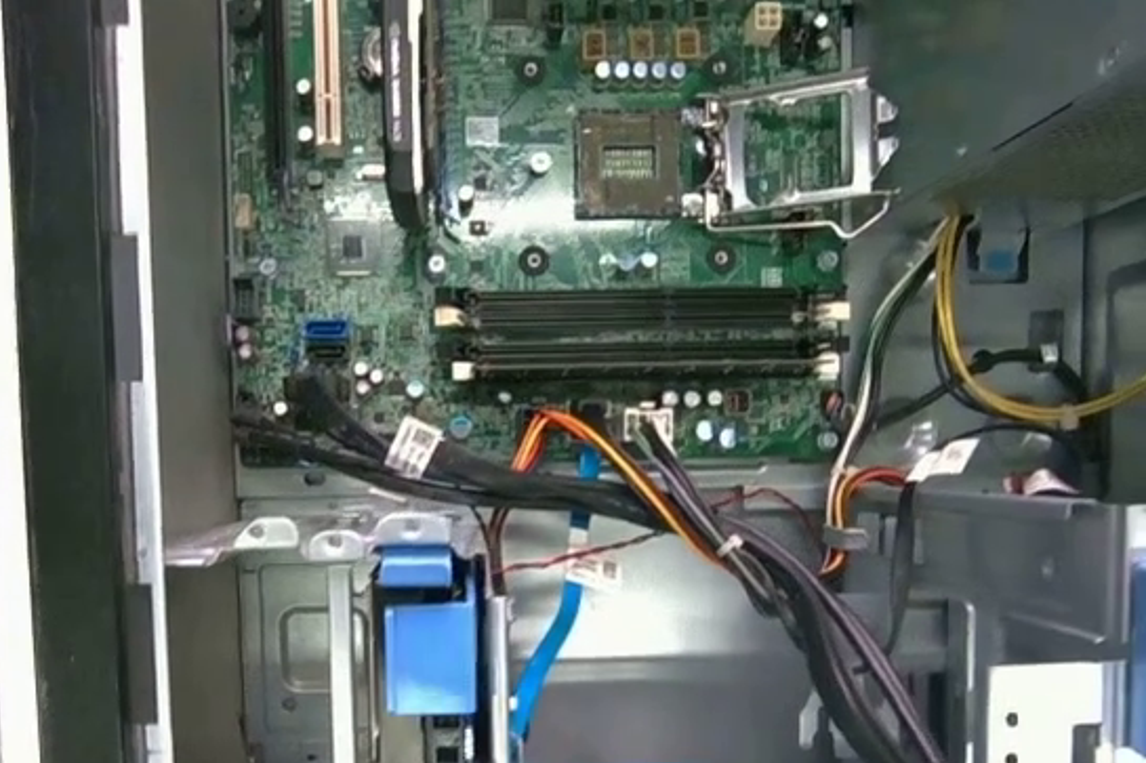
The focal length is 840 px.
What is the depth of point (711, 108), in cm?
32.9
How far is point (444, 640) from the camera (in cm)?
19.9
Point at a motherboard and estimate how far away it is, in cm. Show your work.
Location: (476, 240)
Endpoints: (230, 224), (819, 224)
Apparent size = 819 − 230 = 589 px
Actual size ≈ 22.9 cm
Depth = focal length × actual size / apparent size = 840 × 22.9 / 589 = 32.7 cm
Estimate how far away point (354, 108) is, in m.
0.329
